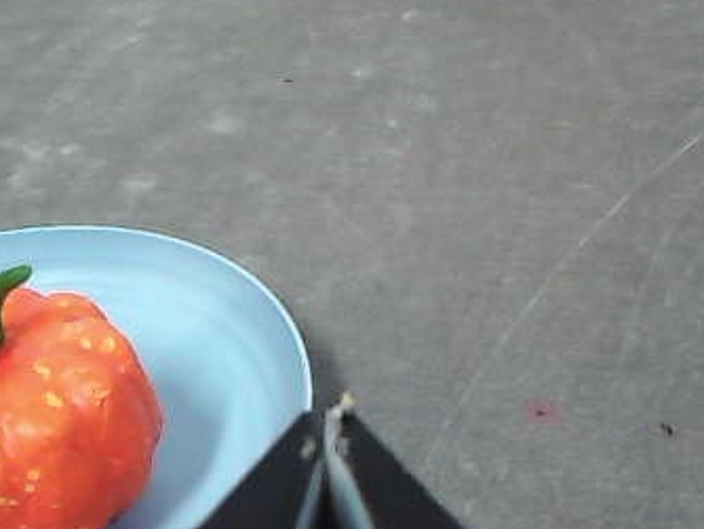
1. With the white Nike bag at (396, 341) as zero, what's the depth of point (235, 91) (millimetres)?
This image doesn't seem to have a white Nike bag in it.
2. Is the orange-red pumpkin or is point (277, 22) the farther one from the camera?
point (277, 22)
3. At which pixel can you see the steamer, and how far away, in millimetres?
This photo doesn't show any steamer.
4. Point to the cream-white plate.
I can't answer that: there isn't a cream-white plate in the photo.
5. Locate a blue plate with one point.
(205, 319)
